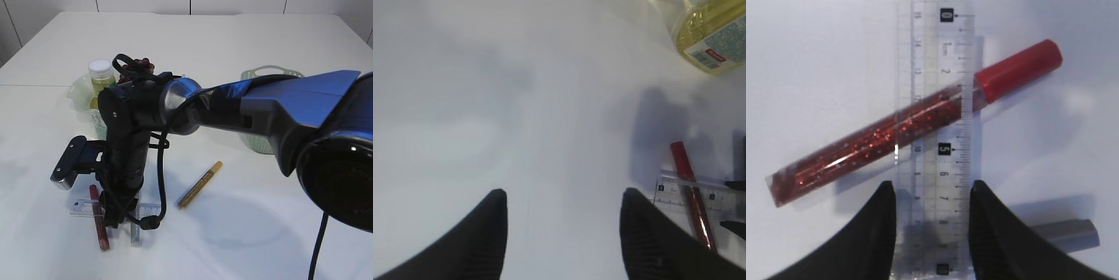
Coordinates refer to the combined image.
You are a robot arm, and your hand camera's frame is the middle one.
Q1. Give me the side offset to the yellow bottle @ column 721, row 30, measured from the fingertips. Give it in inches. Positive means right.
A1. 4.8

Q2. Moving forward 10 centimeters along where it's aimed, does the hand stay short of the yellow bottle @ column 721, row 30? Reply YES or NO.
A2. YES.

